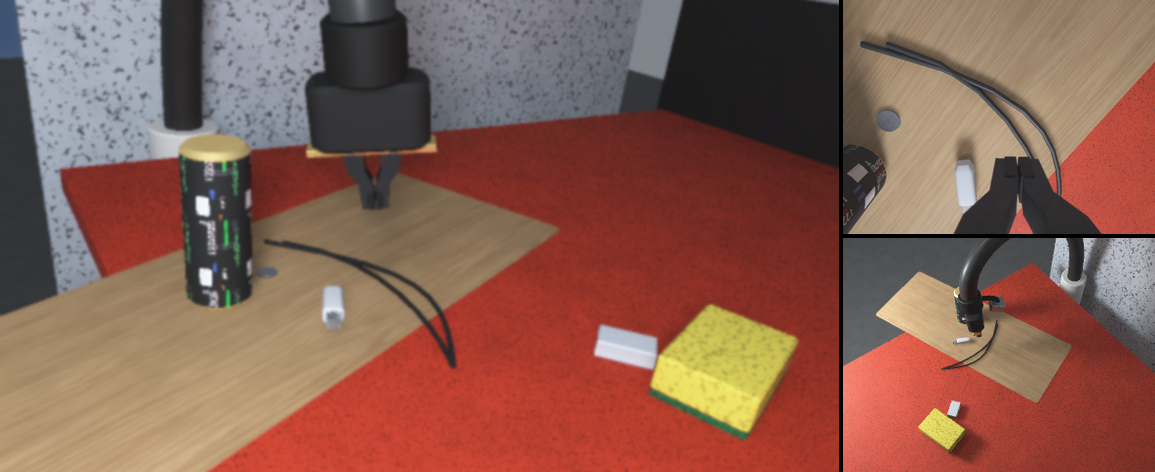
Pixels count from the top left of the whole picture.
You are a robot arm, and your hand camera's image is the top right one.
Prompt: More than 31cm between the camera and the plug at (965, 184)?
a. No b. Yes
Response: a.

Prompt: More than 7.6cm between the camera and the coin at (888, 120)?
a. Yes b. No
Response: a.

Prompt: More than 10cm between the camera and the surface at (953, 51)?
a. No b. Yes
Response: b.

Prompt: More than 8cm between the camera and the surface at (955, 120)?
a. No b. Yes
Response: b.

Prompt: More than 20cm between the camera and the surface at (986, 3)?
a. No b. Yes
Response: a.

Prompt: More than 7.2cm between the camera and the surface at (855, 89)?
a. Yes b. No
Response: a.

